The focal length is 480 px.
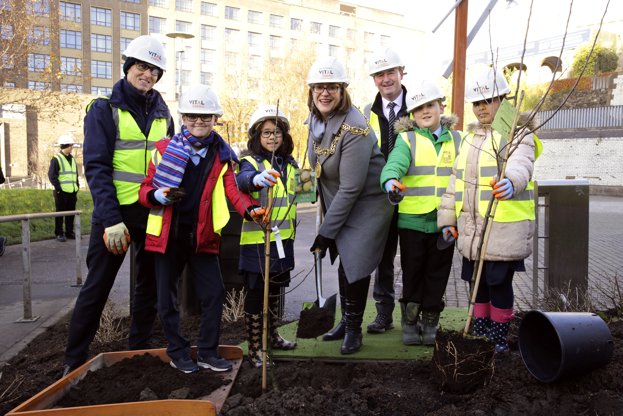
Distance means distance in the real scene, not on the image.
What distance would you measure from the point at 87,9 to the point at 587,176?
49257 millimetres

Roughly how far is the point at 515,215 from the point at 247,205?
1784mm

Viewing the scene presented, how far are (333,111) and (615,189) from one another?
28.0 m

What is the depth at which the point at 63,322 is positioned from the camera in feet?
15.5

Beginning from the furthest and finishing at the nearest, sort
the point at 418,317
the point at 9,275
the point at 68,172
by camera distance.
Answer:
1. the point at 68,172
2. the point at 9,275
3. the point at 418,317

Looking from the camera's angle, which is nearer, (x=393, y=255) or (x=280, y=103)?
(x=393, y=255)

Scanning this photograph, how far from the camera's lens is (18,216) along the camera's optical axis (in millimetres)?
4359

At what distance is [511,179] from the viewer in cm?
290

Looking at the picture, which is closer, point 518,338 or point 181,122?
point 518,338

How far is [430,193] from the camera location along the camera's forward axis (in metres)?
3.59

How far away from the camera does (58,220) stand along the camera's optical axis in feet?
34.1

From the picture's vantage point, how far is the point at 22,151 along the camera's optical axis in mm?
42062

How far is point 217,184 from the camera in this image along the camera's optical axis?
3211mm

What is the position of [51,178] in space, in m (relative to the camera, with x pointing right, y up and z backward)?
(-5.57, 0.62, -10.35)

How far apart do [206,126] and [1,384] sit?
214 cm

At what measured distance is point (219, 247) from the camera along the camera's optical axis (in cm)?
397

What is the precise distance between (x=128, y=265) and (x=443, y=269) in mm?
6238

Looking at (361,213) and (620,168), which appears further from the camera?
(620,168)

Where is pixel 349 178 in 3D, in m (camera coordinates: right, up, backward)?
(0.26, 0.19, -3.24)

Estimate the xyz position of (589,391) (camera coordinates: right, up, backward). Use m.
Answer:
(1.50, -0.99, -2.61)

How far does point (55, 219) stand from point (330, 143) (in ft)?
31.8

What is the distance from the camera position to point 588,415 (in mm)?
2436

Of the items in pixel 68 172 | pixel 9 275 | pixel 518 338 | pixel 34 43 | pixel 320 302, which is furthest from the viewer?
pixel 34 43
